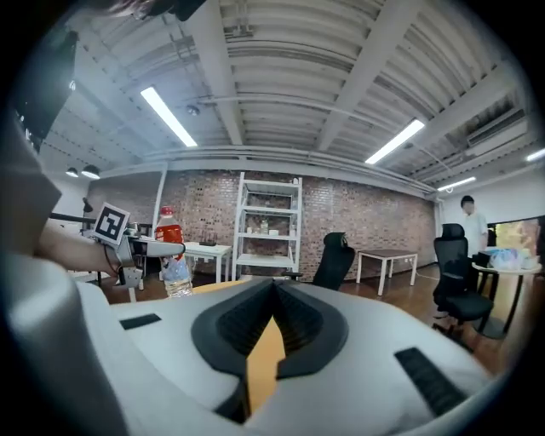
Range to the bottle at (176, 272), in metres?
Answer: Close to 0.241 m.
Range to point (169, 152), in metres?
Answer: Close to 2.330 m.
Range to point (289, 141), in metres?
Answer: Close to 2.482 m.
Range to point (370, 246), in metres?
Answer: Close to 2.571 m.
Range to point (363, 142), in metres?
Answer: Close to 2.106 m.
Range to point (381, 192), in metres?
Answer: Close to 2.783 m.
